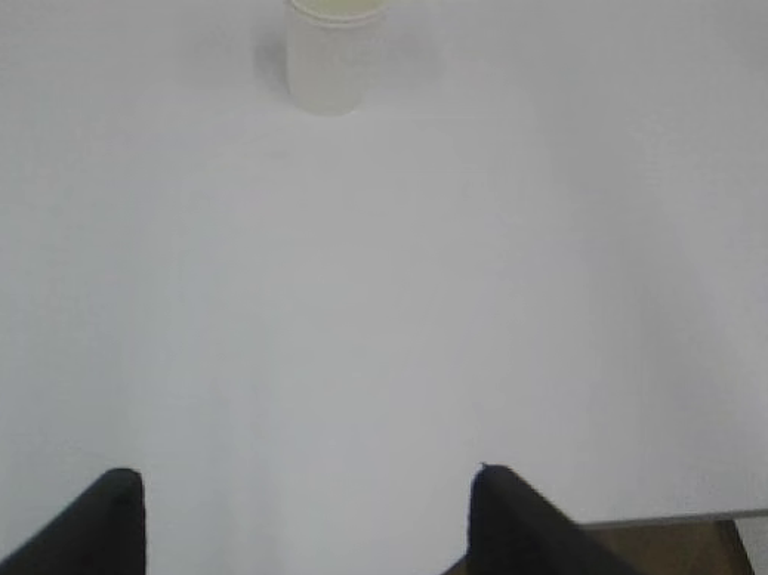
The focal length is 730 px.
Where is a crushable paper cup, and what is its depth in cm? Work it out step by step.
Pixel: (332, 33)
Endpoints: (287, 57), (372, 57)
Apparent size = 372 − 287 = 85 px
Actual size ≈ 5.5 cm
Depth = focal length × actual size / apparent size = 730 × 5.5 / 85 = 47.2 cm
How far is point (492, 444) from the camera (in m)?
0.387
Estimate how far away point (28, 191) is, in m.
0.454
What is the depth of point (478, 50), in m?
0.546
